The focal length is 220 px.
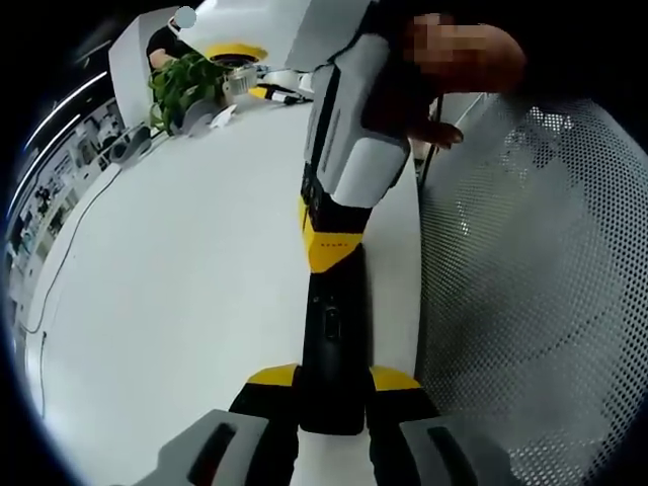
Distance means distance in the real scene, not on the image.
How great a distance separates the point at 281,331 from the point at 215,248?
0.327 ft

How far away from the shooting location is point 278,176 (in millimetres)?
230

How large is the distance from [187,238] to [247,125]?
326mm

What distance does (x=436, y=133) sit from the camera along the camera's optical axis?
10.2 cm

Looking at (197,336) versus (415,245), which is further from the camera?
(415,245)

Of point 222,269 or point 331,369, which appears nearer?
point 331,369

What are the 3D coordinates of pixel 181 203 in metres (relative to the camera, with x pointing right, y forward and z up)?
(-0.193, 0.214, 0.070)

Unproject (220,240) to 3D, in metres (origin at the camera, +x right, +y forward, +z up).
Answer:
(-0.104, 0.175, 0.016)

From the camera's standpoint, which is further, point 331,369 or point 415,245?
point 415,245

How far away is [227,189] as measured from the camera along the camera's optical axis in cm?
22.1

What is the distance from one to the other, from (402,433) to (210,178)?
31.5 centimetres

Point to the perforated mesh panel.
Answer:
(528, 285)

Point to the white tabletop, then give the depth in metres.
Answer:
[182, 294], 0.144 metres

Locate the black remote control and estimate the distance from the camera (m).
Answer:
(333, 334), 0.121 m

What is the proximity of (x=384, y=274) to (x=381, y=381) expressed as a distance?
8.8 centimetres

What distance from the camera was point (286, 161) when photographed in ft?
0.826

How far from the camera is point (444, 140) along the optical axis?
104mm

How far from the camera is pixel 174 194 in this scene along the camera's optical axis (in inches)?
8.91

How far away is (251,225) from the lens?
18.5 cm

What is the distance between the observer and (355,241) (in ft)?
0.376
